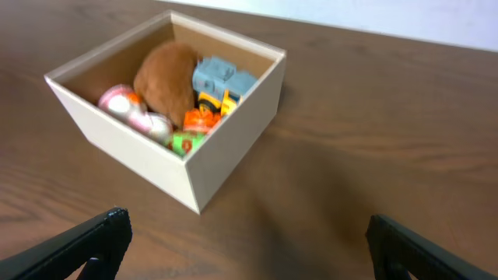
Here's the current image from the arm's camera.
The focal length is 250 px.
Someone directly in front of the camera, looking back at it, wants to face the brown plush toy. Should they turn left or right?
right

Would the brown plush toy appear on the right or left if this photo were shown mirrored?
right

